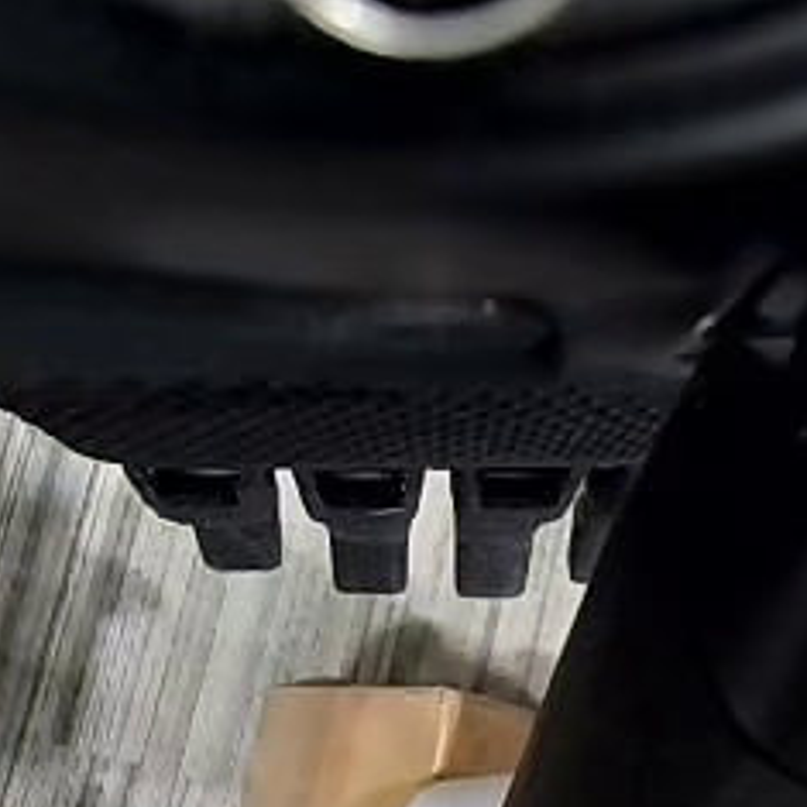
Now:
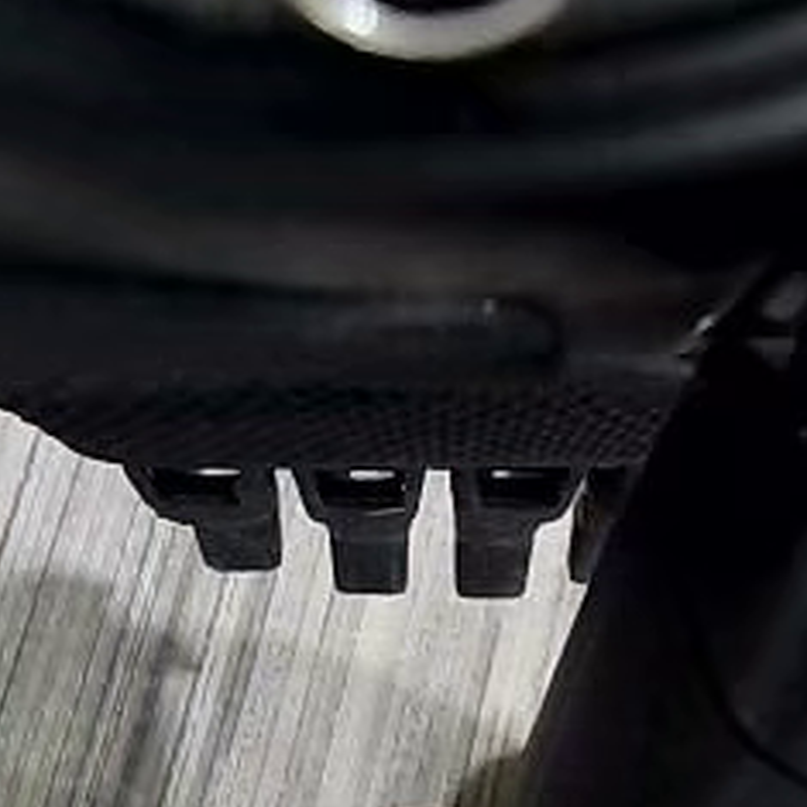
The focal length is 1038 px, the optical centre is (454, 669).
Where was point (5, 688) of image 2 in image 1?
out of view
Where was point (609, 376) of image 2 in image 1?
on the gripper
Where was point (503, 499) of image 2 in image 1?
on the gripper
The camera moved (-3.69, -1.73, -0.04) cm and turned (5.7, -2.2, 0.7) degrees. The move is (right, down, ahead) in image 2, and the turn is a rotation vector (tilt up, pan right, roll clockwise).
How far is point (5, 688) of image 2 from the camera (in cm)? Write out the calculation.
In image 1: out of view, so can't triangulate
Depth ≈ 49.5 cm
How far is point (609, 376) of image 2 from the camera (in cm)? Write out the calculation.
In image 1: it moves with the camera, so can't triangulate
Depth ≈ 6.5 cm
